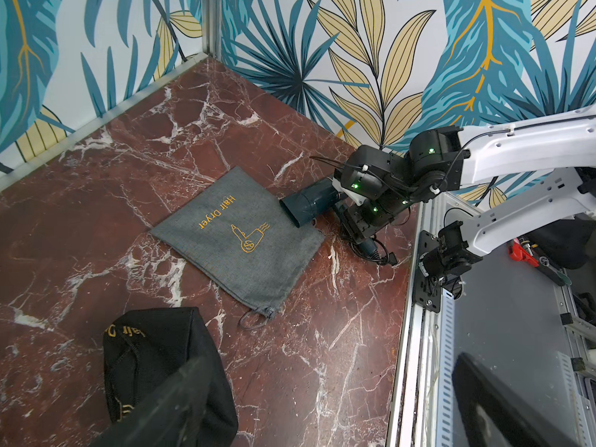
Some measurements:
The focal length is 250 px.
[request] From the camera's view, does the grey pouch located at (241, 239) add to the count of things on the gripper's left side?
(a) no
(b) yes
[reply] (b) yes
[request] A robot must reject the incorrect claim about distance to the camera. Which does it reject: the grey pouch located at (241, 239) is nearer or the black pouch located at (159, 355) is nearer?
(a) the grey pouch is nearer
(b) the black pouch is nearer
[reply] (a) the grey pouch is nearer
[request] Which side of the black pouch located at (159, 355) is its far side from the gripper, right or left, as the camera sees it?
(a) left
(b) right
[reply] (a) left
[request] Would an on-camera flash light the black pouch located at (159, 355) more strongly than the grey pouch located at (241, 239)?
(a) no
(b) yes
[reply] (b) yes
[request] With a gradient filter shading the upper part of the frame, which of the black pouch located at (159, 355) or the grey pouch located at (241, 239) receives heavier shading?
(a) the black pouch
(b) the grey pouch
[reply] (b) the grey pouch
